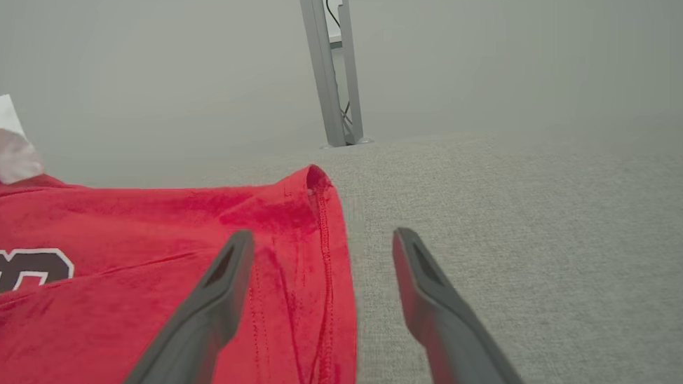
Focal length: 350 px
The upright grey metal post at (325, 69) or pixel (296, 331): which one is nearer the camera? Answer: That would be pixel (296, 331).
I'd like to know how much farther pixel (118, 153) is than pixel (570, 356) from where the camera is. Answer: 533 millimeters farther.
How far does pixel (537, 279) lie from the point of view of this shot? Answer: Looks like 176 millimeters.
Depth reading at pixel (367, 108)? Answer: I'd say 646 millimeters.
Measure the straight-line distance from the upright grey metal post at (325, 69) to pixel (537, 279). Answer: About 519 millimeters.
